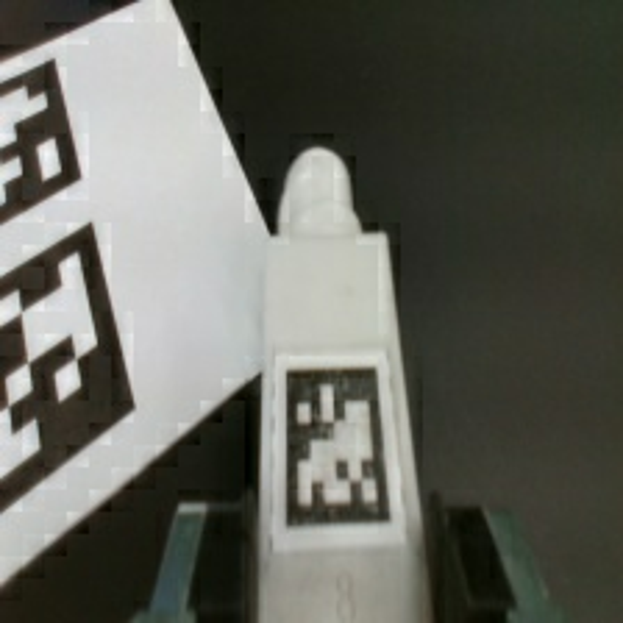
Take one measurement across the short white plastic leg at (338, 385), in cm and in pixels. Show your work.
Physical size: about 2.6 cm
Opposite edges: (262, 385), (404, 385)
Apparent size = 404 - 262 = 142 px
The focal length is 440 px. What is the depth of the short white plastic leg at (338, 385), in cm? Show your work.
Depth = focal length * physical size / apparent size = 440 * 2.6 / 142 = 8.1 cm
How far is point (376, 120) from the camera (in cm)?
17.4
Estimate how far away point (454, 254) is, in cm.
14.8
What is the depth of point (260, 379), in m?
0.13
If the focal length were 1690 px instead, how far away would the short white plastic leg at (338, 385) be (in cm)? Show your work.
Depth = focal length * physical size / apparent size = 1690 * 2.6 / 142 = 30.9 cm
